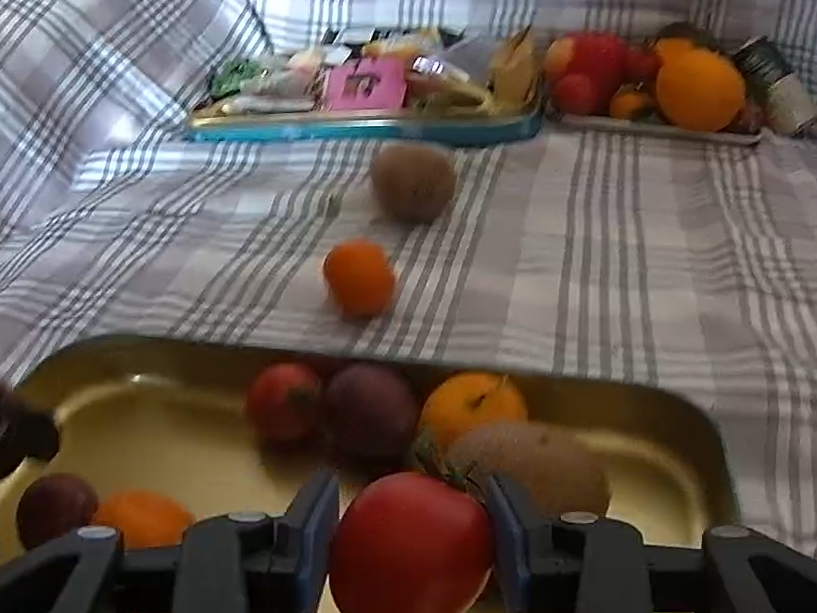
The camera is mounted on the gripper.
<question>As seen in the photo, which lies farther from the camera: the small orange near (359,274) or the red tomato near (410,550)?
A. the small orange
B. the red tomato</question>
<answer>A</answer>
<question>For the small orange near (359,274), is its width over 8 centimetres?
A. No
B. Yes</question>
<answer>A</answer>
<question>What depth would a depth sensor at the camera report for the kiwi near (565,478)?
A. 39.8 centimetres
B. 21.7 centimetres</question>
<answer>B</answer>
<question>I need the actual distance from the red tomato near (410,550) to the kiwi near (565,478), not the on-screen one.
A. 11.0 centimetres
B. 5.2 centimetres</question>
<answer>A</answer>
